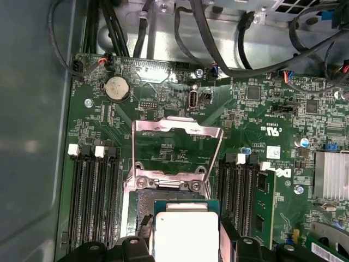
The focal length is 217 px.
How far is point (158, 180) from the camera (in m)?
0.182
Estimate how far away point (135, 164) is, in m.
0.184
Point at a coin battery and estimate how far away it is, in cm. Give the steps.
Pixel: (115, 88)
Endpoints: (104, 89), (129, 89)
Apparent span = 129 − 104 = 25 px
Real span ≈ 2.1 cm
Distance from the camera = focal length × real span / apparent span = 217 × 2.1 / 25 = 18.2 cm
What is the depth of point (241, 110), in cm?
19.9
